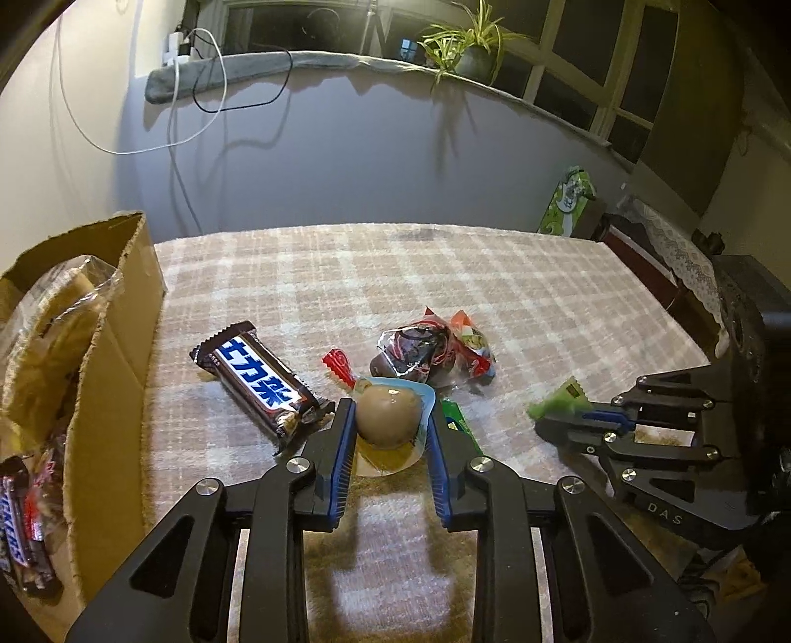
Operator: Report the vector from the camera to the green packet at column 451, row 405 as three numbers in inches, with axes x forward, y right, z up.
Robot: (6.3, 1.3, -1.6)
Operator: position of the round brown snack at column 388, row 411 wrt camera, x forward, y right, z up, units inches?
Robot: (4.1, 0.0, -1.1)
